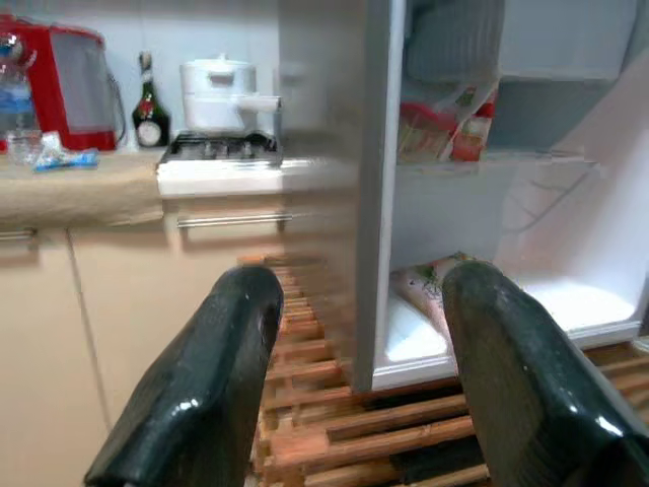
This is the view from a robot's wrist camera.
<question>How far is the point at (509,286) from me, looking through this camera (centimeters)? Return JSON.</question>
<answer>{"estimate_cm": 8.4}</answer>
<question>closest to cam between the point at (248,207) and the point at (385,22)? Return JSON.</question>
<answer>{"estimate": "point at (385,22)"}</answer>
<question>Report the depth value at the point at (563,177). (in centimeters) Return JSON.</question>
<answer>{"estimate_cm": 59.3}</answer>
<question>If I'm looking through this camera, how far away is the point at (437,306) (centimeters)? Return JSON.</question>
<answer>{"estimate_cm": 51.5}</answer>
<question>In this picture, how far from the camera is the point at (72,78) (centimeters)? Return JSON.</question>
<answer>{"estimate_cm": 90.2}</answer>
<question>What depth does the camera see the point at (159,119) at (centimeters)? Return JSON.</question>
<answer>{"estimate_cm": 104.6}</answer>
